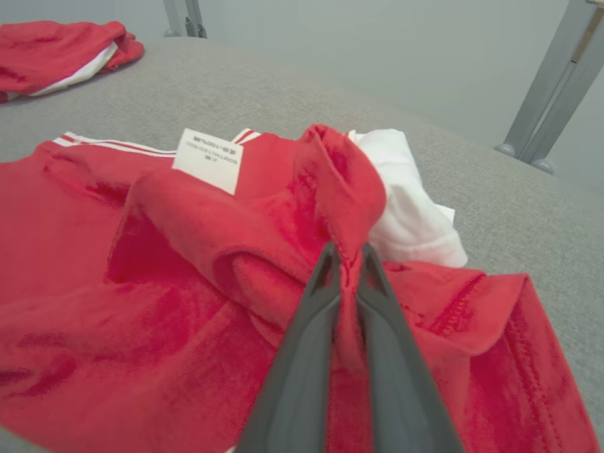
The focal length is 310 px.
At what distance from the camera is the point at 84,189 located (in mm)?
219

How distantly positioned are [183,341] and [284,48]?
80.6 cm

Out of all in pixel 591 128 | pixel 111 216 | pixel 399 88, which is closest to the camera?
pixel 111 216

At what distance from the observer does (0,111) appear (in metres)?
0.320

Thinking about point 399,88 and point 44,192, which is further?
point 399,88

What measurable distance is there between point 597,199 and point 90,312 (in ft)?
1.181

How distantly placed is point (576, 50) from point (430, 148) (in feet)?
1.118

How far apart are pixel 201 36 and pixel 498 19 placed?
877 mm

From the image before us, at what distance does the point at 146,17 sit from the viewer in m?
0.845

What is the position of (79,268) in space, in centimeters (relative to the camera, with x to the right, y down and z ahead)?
(-11.6, 2.2, 17.5)

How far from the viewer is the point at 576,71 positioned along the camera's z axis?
0.393 metres

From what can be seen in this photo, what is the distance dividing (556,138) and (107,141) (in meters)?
0.600

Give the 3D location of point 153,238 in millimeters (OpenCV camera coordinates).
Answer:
(-64, 5, 144)

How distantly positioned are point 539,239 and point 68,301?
0.269 metres

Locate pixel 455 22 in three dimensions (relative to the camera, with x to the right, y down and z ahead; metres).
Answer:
(0.250, -0.334, 0.476)

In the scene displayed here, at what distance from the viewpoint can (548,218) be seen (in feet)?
0.669

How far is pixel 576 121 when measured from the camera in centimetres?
42.2

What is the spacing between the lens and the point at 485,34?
45.3cm

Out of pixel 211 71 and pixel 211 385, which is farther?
pixel 211 71

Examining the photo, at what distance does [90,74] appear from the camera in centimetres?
35.2

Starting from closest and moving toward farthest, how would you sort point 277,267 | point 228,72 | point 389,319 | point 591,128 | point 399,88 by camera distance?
point 389,319, point 277,267, point 228,72, point 591,128, point 399,88

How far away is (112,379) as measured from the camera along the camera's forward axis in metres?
0.135

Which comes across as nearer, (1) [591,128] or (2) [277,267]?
(2) [277,267]
